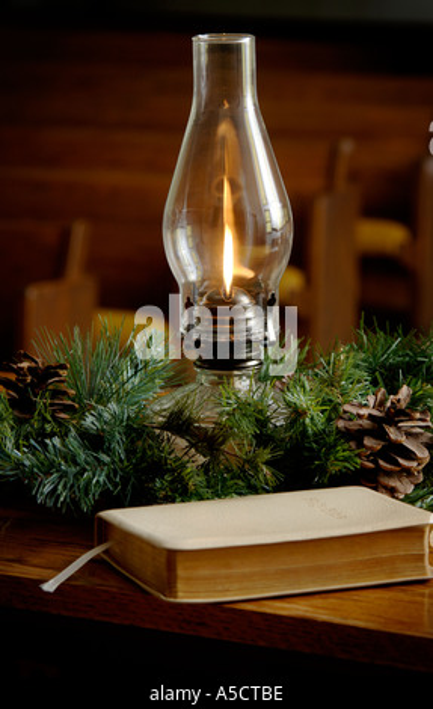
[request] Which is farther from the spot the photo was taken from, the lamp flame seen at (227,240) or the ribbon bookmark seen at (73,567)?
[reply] the lamp flame
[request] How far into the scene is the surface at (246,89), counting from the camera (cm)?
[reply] around 110.5 cm
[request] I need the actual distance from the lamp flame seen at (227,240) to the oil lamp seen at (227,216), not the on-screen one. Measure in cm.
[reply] around 1.9 cm
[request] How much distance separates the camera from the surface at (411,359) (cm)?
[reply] around 110.7 cm
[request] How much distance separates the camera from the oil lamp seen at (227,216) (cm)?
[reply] around 111.1 cm
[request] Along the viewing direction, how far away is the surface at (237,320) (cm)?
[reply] around 107.3 cm
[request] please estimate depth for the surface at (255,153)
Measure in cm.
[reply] around 109.8 cm
